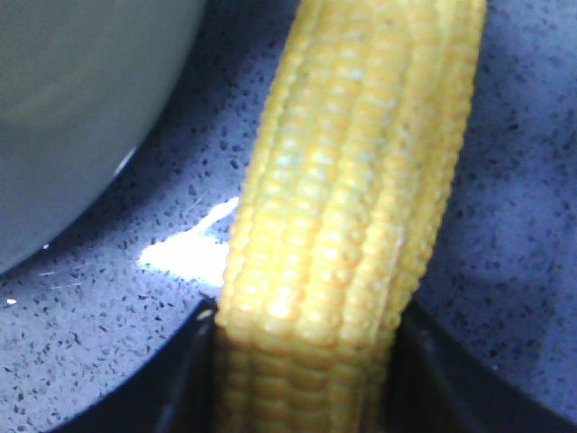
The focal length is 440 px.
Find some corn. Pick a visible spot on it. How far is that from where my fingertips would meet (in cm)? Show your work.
Where the fingertips would meet: at (294, 327), depth ≈ 11.7 cm
Corn: at (347, 185), depth ≈ 9.0 cm
Ahead = object depth - fingertip depth = 9.0 - 11.7 = -2.7 cm
Right of the fingertips ≈ 1.1 cm
Down from the fingertips ≈ -3.6 cm
Distance = sqrt(ahead^2 + right^2 + down^2) = sqrt((-2.7)^2 + 1.1^2 + (-3.6)^2) = 4.6 cm
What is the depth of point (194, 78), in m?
0.141
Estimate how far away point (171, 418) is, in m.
0.079
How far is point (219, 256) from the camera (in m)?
0.139
